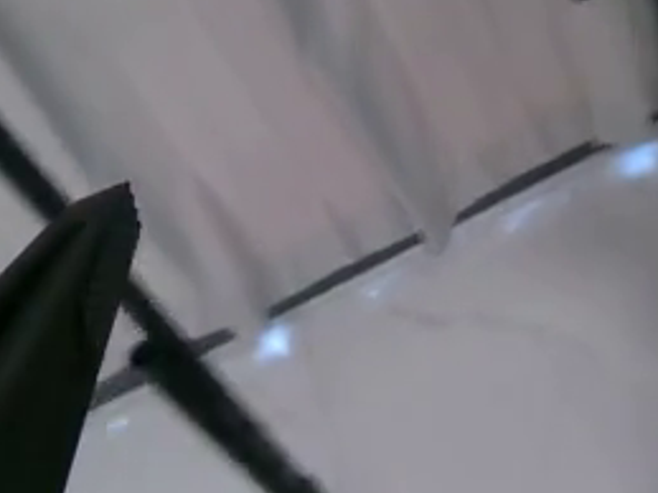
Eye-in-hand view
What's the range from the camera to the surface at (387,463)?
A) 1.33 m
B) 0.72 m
A) 1.33 m
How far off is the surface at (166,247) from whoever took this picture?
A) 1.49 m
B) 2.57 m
A) 1.49 m
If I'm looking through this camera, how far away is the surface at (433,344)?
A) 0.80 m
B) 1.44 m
B) 1.44 m
